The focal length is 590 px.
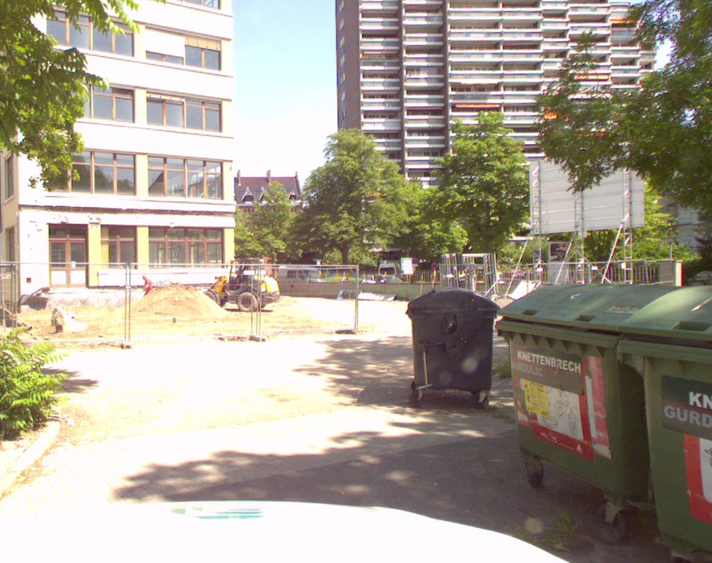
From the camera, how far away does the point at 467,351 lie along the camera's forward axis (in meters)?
7.59

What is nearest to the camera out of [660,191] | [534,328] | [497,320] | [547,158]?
[534,328]

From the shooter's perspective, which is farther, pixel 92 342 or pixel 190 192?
pixel 190 192

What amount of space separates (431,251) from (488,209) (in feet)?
106

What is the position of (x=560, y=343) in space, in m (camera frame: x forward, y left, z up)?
(4.19, -1.22, -0.39)

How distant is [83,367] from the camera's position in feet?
33.2

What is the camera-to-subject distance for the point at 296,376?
9684mm

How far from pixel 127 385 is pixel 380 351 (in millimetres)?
6362

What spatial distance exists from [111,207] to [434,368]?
28.2 meters

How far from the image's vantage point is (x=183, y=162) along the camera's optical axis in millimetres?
35553

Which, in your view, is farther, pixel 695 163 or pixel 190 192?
pixel 190 192

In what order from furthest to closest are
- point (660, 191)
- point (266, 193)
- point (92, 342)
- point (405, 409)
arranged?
point (266, 193)
point (660, 191)
point (92, 342)
point (405, 409)

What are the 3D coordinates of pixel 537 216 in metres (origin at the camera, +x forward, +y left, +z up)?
(31.69, -8.24, 3.10)

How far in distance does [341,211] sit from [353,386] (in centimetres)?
3819

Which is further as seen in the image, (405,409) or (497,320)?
(405,409)

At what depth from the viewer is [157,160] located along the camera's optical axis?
34360mm

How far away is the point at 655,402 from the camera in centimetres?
327

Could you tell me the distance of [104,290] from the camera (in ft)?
102

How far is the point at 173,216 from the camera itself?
33952 millimetres

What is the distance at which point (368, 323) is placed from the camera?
22.1 m

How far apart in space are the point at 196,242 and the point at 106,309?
10.2m

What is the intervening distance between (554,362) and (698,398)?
119 centimetres

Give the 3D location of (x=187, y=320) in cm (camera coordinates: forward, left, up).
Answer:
(2101, 629, -144)
